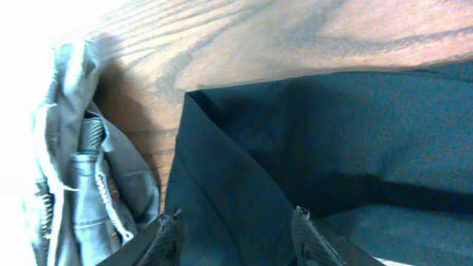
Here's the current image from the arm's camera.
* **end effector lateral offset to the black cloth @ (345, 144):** 6.4 cm to the right
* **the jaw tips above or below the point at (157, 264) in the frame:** above
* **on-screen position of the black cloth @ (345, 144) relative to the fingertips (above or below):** above
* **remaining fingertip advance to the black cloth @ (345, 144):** 5.4 cm
